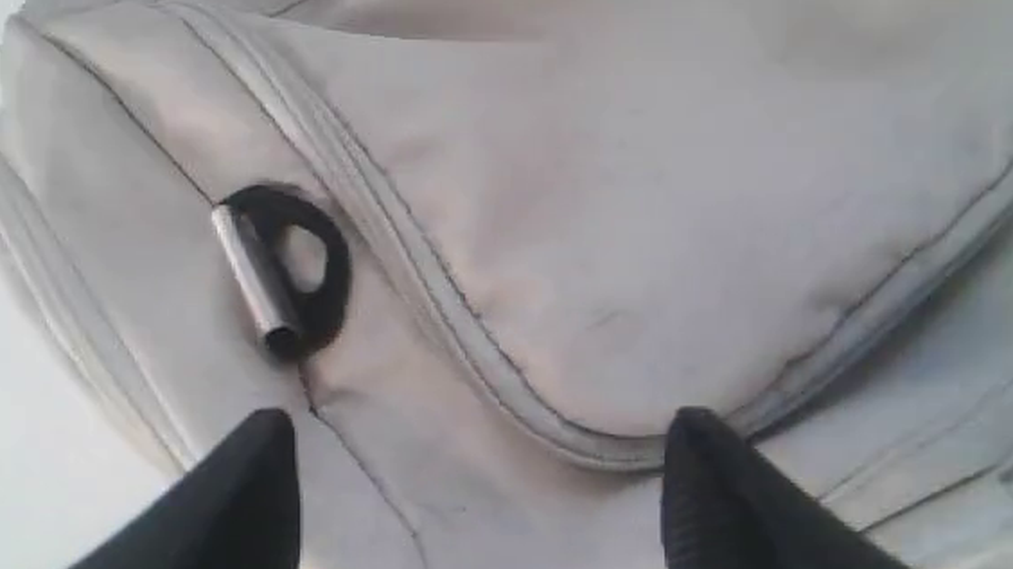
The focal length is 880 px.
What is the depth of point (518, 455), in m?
0.186
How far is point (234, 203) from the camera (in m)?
0.183
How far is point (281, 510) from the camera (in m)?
0.108
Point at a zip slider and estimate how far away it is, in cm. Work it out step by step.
Position in the image: (297, 322)
Edge pixels: (259, 185), (323, 345)
Apparent size = sqrt((323 - 259)^2 + (345 - 185)^2) = 172 px
Actual size: about 3.6 cm
Distance = focal length * actual size / apparent size = 880 * 3.6 / 172 = 18.4 cm
